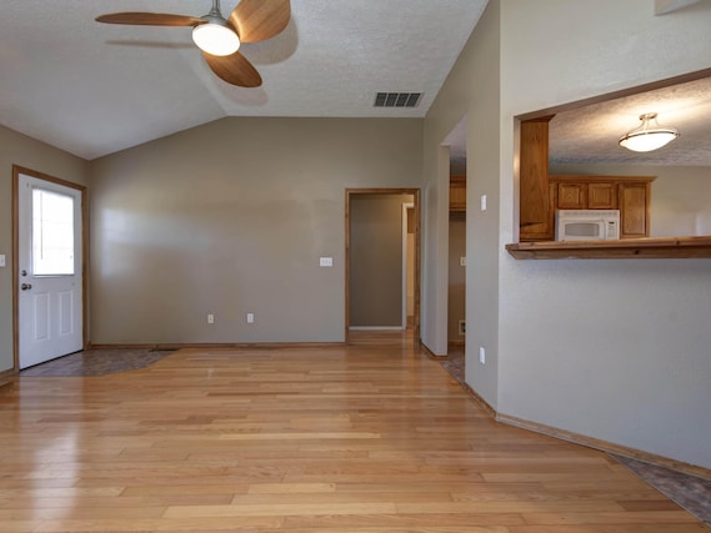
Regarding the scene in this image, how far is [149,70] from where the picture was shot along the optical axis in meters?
3.42

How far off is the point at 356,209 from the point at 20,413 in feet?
15.6

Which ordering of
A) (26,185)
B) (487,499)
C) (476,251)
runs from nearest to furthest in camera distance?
(487,499) < (476,251) < (26,185)

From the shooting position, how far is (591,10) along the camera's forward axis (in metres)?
2.13

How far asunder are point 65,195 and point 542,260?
523 cm

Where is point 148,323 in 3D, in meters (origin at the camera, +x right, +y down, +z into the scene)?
(-2.72, 0.75, 4.81)

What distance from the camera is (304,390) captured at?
321 cm

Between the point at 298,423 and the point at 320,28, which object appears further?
the point at 320,28

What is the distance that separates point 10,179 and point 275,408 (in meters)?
3.55

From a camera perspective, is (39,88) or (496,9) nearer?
(496,9)

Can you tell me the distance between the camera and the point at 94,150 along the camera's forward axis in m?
4.53

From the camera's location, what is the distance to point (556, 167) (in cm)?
528

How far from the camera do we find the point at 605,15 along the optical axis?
208 cm

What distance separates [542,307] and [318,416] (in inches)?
67.9

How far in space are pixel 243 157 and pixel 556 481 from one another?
4656 mm

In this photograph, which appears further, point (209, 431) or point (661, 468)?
point (209, 431)

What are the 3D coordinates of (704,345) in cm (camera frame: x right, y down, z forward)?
(182, 41, 189)

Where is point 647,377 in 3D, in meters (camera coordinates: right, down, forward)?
(1.65, 0.63, 2.05)

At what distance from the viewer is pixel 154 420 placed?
8.51ft

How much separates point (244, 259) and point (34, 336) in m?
2.35

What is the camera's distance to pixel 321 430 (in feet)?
7.96

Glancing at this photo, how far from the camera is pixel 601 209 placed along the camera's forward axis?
488 cm

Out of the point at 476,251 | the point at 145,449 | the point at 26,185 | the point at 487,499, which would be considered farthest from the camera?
the point at 26,185
